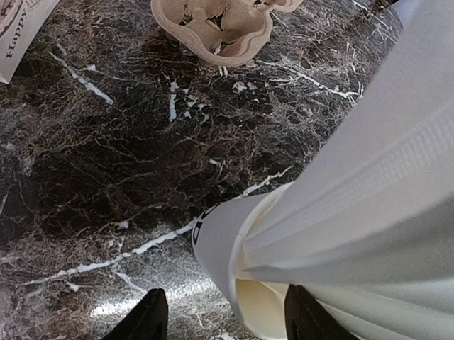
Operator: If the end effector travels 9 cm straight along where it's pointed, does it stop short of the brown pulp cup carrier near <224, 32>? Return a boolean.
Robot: True
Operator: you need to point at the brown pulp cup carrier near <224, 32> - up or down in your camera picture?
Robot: Up.
